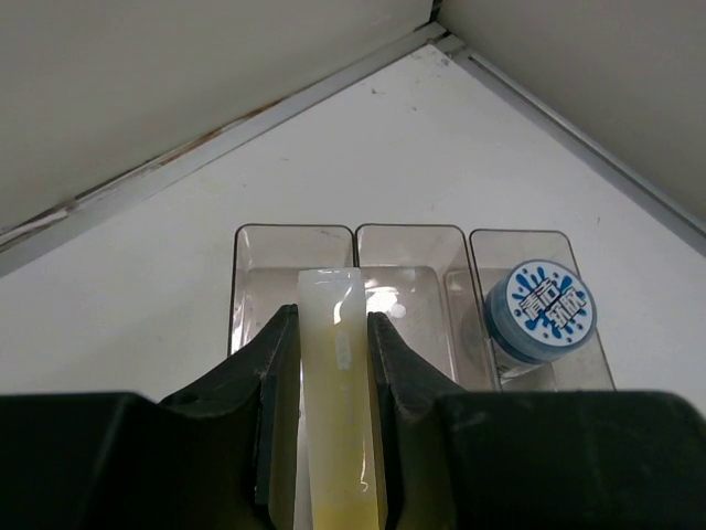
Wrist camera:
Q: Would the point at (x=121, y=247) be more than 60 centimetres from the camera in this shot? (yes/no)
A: no
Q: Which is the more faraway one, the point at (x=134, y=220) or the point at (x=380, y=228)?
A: Looking at the point at (x=134, y=220) and the point at (x=380, y=228), the one further back is the point at (x=134, y=220).
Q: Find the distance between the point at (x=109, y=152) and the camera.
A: In camera coordinates, the point at (x=109, y=152) has a depth of 35.9 centimetres.
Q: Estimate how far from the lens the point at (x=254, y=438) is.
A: The point at (x=254, y=438) appears at a camera distance of 7.1 centimetres.
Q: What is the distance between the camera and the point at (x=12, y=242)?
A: The distance between the lens and the point at (x=12, y=242) is 33.1 centimetres.
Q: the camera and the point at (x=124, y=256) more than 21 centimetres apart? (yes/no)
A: yes
